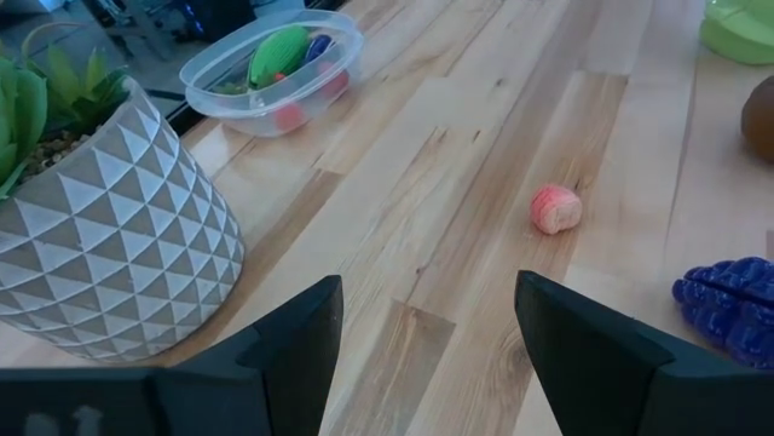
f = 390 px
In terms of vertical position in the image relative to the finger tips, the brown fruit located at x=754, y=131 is further up.
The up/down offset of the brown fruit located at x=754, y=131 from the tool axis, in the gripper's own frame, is 2.8 cm up.
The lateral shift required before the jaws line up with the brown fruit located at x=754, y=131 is 20.3 cm right.
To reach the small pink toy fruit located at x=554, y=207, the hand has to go right.
